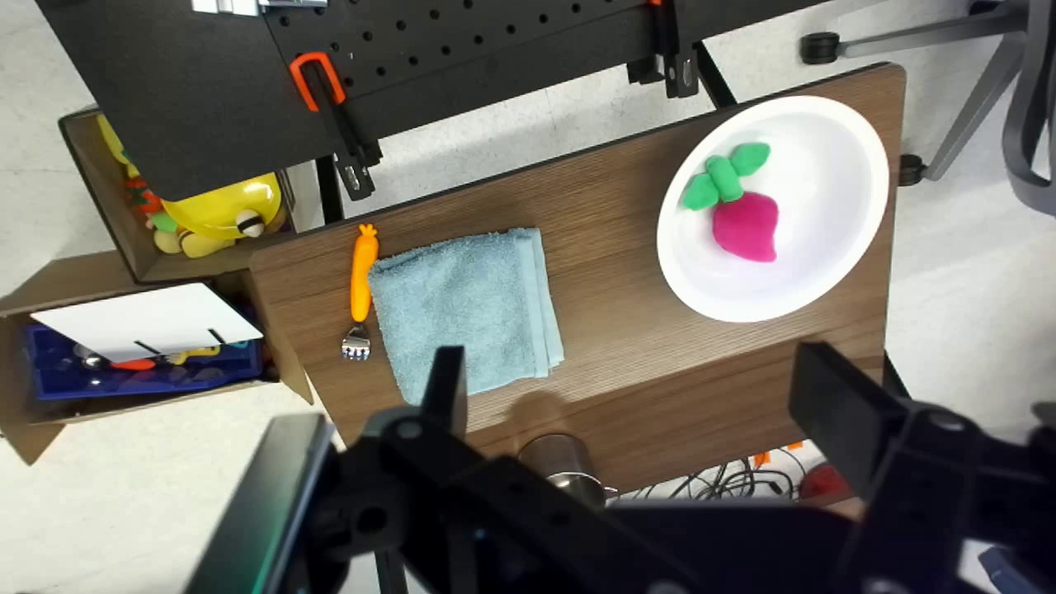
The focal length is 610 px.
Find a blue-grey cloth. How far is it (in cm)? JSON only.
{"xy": [459, 291], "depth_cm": 55.1}
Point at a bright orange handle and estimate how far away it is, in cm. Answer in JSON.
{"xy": [365, 254], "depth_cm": 53.6}
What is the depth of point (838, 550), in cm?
8.6
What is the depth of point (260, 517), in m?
0.090
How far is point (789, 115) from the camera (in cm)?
50.4
